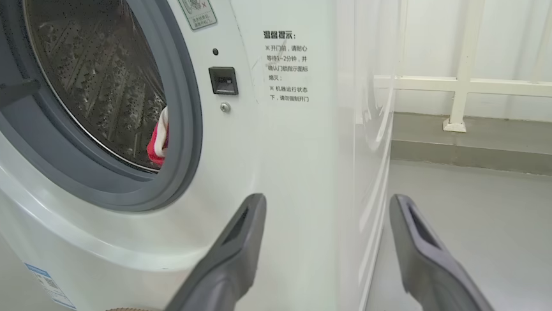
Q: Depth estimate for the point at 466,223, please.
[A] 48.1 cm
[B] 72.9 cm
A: B
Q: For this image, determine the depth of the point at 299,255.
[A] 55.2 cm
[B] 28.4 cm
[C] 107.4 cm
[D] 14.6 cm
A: B
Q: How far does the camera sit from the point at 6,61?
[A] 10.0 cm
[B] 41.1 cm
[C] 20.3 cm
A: B
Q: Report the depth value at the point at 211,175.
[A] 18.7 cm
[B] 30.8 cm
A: B
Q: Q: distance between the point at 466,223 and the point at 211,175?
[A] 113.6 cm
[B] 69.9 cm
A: B
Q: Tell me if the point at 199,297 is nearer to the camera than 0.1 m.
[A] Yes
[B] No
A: A
